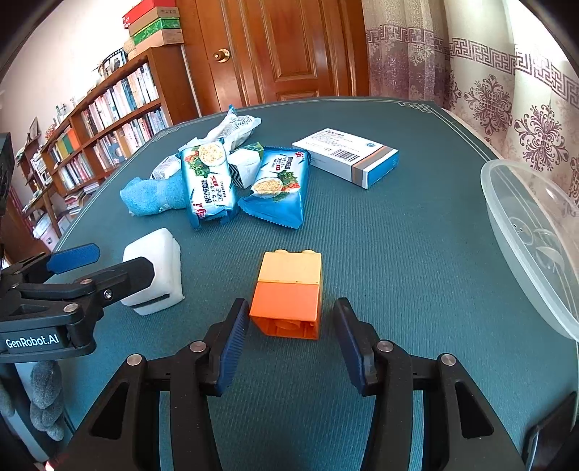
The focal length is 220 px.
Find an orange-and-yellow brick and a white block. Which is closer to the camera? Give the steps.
Orange-and-yellow brick: pixel (286, 304), depth ~ 10.0 cm
White block: pixel (157, 246), depth ~ 14.7 cm
Depths: 10.0 < 14.7
Answer: orange-and-yellow brick
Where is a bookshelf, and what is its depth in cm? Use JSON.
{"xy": [147, 99], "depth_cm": 73.3}
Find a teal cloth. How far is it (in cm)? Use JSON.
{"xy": [409, 247], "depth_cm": 14.6}
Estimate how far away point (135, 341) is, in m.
0.127
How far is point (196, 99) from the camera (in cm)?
87.9
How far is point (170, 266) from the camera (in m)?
0.143
